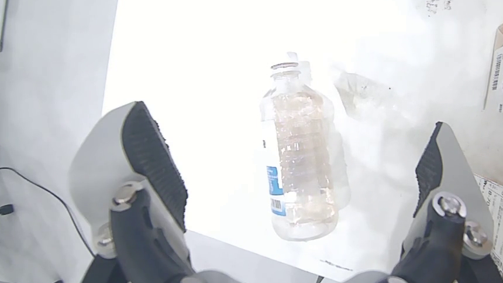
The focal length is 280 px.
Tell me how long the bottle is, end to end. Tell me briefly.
I'd say 196 millimetres.
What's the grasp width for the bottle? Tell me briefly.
Something like 68 millimetres.
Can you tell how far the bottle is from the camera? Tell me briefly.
The camera is 285 millimetres from the bottle.
